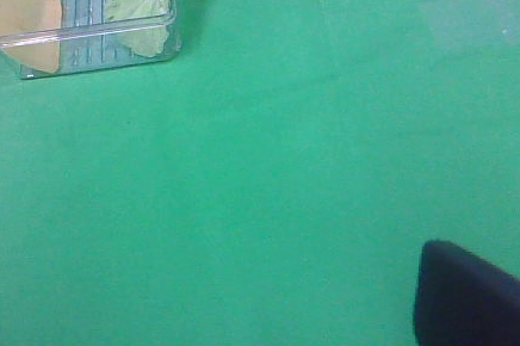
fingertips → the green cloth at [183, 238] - 23.8 centimeters
